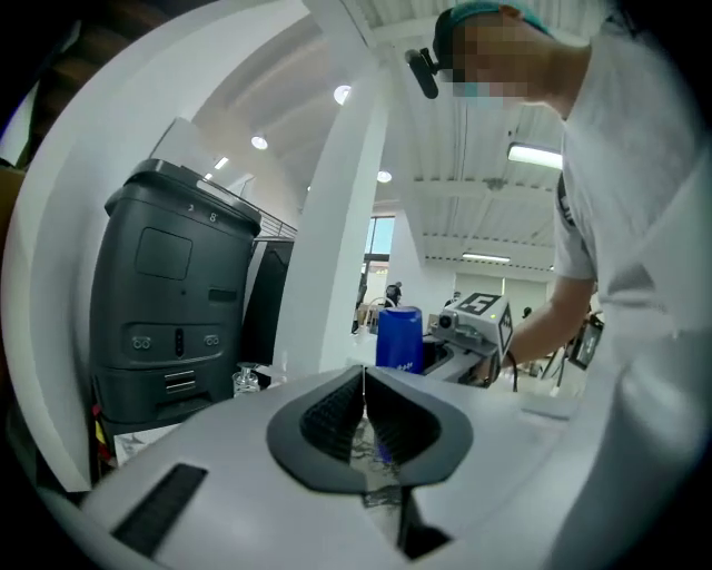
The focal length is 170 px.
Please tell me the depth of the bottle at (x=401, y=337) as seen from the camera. 5.5 in
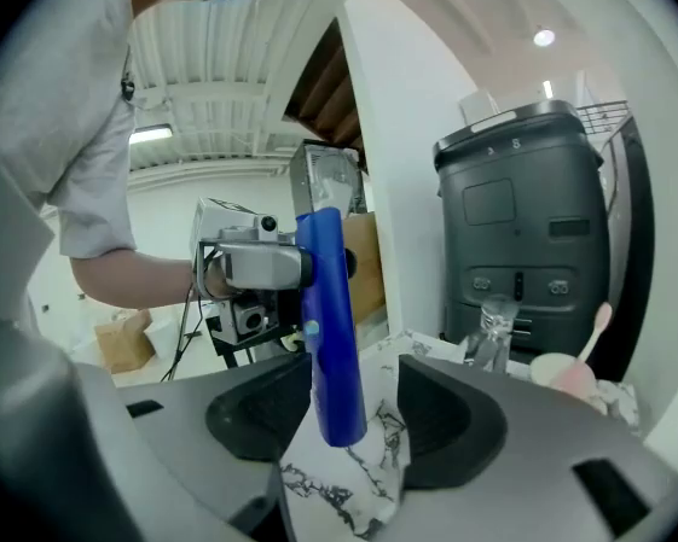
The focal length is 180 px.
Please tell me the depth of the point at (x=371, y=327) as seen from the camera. 42.8 in
